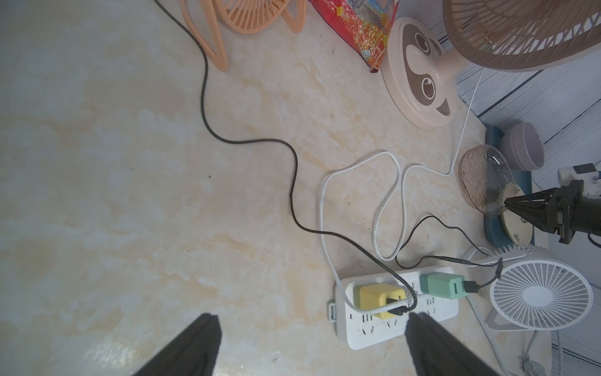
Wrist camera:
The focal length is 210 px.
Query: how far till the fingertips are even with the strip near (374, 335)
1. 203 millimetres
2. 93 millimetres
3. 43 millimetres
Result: 2
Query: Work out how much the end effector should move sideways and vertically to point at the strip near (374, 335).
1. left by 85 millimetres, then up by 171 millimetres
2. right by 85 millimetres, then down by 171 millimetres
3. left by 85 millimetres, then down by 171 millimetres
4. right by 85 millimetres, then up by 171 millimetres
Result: 2
